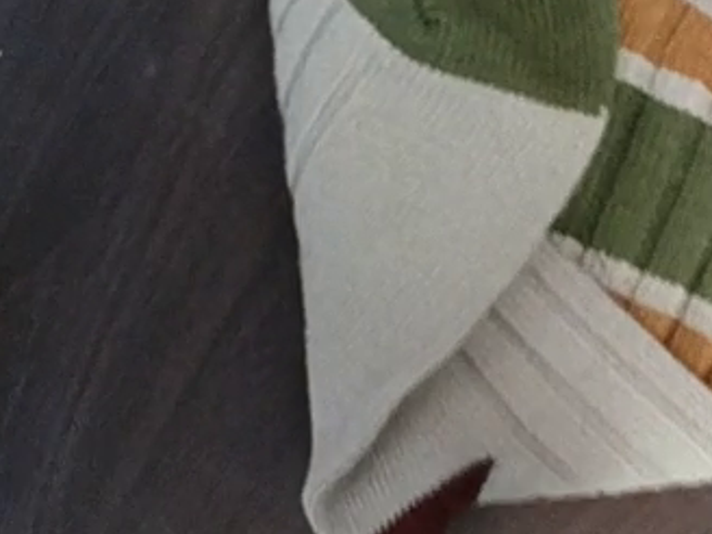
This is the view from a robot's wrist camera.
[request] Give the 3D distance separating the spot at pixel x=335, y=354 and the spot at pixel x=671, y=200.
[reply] Roughly 7.2 centimeters in a straight line.
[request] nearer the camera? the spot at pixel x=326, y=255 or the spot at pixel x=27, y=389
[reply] The spot at pixel x=326, y=255 is closest.
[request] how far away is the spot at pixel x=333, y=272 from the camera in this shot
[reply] 13.9 centimeters or so.
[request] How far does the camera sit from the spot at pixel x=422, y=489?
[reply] It's about 14.1 centimeters away.
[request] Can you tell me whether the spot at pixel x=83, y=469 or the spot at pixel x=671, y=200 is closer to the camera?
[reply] Looks like the spot at pixel x=671, y=200.
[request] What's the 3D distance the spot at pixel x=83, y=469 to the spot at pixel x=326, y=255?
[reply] Estimated: 12.9 centimeters.
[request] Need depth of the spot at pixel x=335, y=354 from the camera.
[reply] Maybe 14.2 centimeters.
